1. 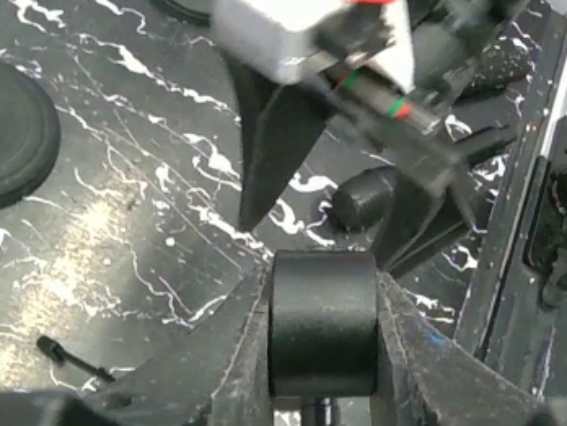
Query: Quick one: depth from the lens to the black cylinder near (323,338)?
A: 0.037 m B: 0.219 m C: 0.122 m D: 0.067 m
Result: C: 0.122 m
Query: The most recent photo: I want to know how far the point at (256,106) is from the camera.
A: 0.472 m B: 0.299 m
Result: B: 0.299 m
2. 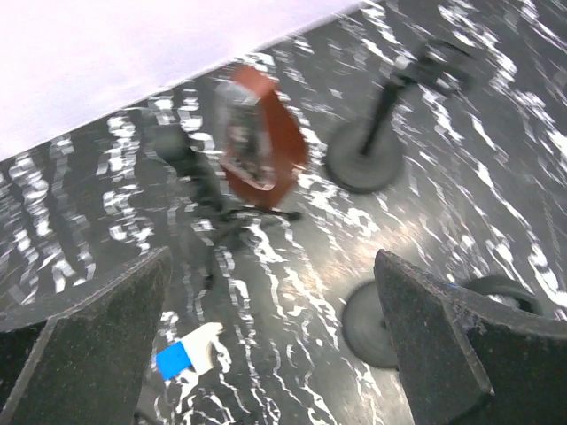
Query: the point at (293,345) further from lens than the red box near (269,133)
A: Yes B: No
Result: A: Yes
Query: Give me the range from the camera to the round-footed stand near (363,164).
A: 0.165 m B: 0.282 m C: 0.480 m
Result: C: 0.480 m
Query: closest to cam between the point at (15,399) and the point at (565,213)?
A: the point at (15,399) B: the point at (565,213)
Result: A: the point at (15,399)
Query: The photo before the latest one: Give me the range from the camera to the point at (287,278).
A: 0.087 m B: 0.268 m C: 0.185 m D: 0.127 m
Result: D: 0.127 m
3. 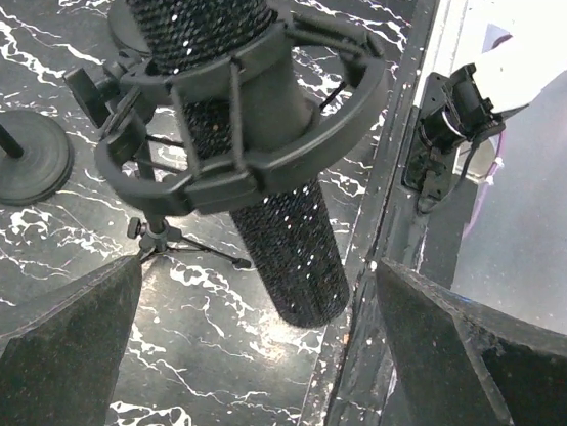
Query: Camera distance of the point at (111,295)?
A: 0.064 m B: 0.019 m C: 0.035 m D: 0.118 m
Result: D: 0.118 m
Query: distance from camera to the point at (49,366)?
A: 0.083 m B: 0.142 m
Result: A: 0.083 m
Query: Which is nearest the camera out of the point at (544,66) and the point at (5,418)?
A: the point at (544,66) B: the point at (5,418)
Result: B: the point at (5,418)
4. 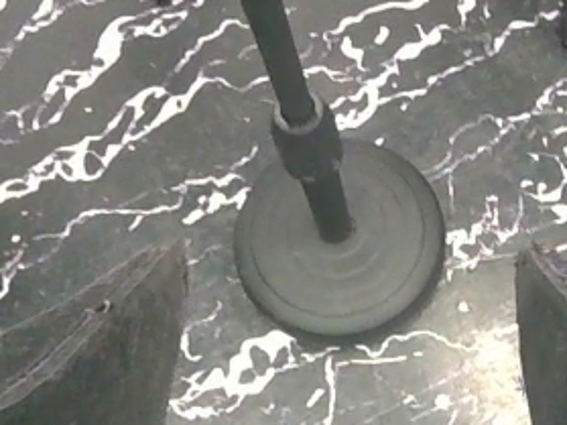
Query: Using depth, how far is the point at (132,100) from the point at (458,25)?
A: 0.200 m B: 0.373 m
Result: A: 0.200 m
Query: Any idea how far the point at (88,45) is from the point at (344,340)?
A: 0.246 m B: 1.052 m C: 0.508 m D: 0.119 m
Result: A: 0.246 m
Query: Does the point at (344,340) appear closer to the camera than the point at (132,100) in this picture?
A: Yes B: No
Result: A: Yes
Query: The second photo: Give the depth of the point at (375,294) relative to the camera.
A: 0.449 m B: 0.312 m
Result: A: 0.449 m
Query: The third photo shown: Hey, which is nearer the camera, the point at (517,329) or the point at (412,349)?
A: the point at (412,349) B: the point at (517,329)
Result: B: the point at (517,329)
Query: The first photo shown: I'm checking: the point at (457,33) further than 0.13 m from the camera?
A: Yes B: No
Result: A: Yes
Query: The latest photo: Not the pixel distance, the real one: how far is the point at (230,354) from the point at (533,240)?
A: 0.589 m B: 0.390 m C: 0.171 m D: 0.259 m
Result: C: 0.171 m
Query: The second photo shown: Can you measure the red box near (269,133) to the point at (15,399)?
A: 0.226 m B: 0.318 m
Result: B: 0.318 m
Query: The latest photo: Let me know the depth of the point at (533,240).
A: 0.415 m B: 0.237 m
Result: A: 0.415 m
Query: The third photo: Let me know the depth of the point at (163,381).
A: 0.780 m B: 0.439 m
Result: B: 0.439 m
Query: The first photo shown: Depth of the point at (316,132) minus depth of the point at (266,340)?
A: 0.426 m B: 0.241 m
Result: B: 0.241 m
